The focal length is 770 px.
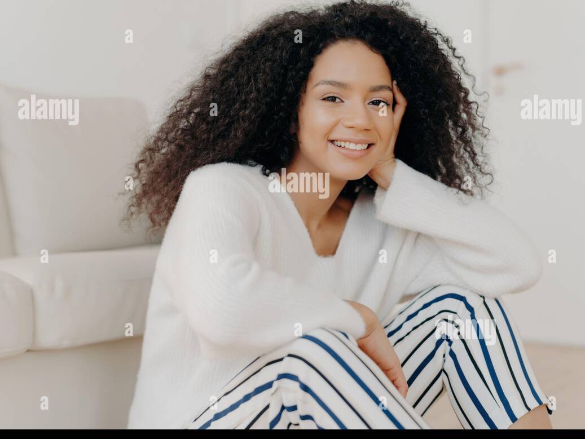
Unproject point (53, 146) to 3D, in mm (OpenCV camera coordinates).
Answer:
(-582, -177, 1882)

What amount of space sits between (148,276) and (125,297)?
78 mm

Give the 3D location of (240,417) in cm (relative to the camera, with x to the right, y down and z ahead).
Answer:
(-8, 29, 115)

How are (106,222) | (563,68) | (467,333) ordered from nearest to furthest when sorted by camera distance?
(467,333), (106,222), (563,68)

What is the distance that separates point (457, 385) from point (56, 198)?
105 centimetres

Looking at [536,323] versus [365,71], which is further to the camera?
[536,323]

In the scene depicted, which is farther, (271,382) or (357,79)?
(357,79)

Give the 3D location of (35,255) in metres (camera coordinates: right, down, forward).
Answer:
(-0.59, 0.08, 1.79)

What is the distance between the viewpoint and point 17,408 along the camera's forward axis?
1.42 meters

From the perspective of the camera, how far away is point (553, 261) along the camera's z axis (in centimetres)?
302

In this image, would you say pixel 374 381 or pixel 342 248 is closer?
pixel 374 381

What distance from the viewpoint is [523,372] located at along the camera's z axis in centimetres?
134

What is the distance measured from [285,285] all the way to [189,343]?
25 centimetres

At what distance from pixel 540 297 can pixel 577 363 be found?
379 millimetres

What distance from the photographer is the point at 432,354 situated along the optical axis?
137 centimetres

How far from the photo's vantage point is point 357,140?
137 centimetres

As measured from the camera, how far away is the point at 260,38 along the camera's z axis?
1.49 m

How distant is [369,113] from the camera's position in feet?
4.58

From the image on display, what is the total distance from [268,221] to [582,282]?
2061mm

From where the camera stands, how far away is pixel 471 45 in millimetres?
3180

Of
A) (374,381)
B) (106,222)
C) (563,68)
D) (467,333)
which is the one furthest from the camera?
(563,68)

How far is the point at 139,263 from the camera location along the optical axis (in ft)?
5.49

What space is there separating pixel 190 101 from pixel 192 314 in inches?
21.9
